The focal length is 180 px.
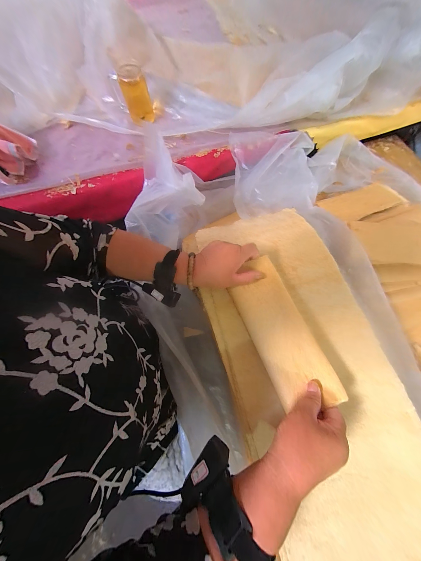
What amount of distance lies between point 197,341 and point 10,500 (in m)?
0.355

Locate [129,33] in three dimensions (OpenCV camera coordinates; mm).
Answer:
(-269, -826, 616)

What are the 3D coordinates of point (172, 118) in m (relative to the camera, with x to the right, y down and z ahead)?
(-0.125, -0.535, 0.610)

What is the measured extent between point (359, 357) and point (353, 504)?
203 millimetres

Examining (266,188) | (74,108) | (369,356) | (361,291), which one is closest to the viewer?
(369,356)

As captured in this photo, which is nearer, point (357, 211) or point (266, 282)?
point (266, 282)

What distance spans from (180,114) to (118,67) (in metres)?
0.192

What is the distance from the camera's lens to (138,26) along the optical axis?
62.3 centimetres

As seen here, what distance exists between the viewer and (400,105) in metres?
0.601

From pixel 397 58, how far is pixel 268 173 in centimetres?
53.2

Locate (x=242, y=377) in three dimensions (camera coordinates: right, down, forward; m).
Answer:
(0.056, 0.171, 0.324)

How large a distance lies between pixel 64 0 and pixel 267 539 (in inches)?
49.78

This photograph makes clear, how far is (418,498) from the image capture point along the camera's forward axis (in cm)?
25.7

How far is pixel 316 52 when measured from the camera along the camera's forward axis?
0.554 metres

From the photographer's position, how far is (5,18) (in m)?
0.509

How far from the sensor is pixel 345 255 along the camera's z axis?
0.451 metres

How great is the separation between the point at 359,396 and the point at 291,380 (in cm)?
12.5

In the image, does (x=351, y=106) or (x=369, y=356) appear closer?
(x=369, y=356)

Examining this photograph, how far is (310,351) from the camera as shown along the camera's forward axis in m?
0.298

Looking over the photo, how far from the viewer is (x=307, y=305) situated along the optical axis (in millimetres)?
357

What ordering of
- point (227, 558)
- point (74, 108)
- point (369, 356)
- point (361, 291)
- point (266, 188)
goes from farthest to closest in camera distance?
1. point (74, 108)
2. point (266, 188)
3. point (361, 291)
4. point (369, 356)
5. point (227, 558)

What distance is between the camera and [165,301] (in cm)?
35.3

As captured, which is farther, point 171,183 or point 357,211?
point 357,211
